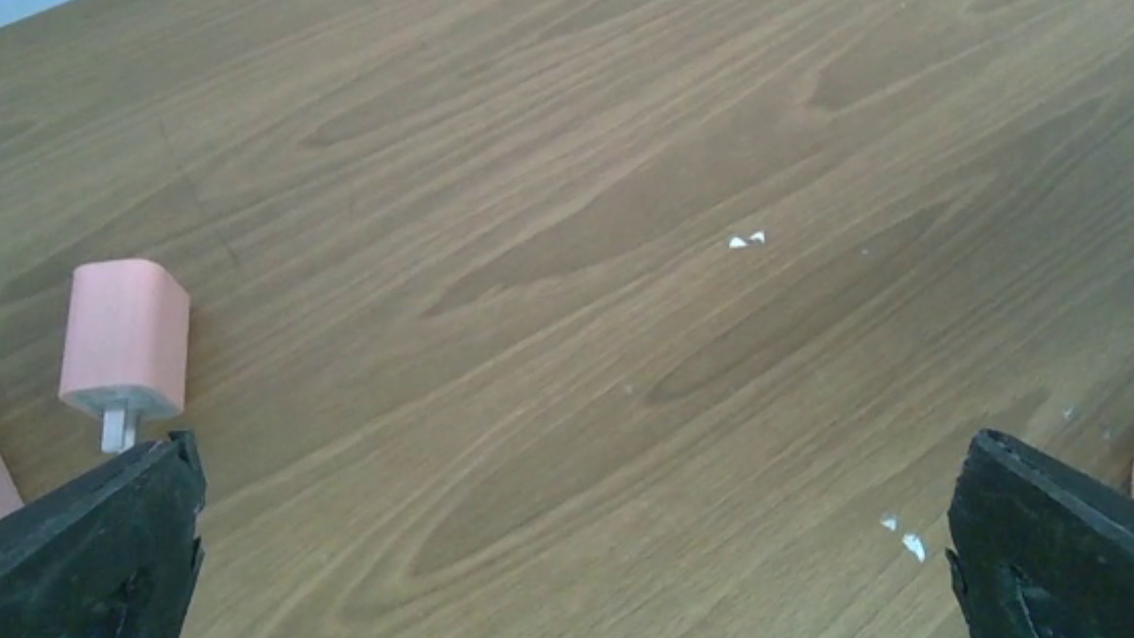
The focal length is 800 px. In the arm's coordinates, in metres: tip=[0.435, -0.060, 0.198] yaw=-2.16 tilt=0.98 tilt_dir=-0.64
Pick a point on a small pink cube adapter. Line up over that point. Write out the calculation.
Small pink cube adapter: pixel (129, 313)
Where the gripper would land: (531, 602)
Error right in the picture ≈ -0.127 m
Error up in the picture ≈ 0.077 m
Picture right, in the arm's axes = (cos(yaw), sin(yaw)) = (cos(-2.16), sin(-2.16)) = (-0.556, -0.831)
Picture up, in the arm's axes = (-sin(yaw), cos(yaw)) = (0.831, -0.556)
Move = error right · picture right + error up · picture up = -0.127 · (-0.556, -0.831) + 0.077 · (0.831, -0.556) = (0.135, 0.063) m
Target = tip + move = (0.435, -0.060) + (0.135, 0.063) = (0.570, 0.003) m
Distance to move = √(0.135² + 0.063²) = 0.149 m
Lined up before the move (within 0.02 m)? 0.149 ≥ 0.02, so no
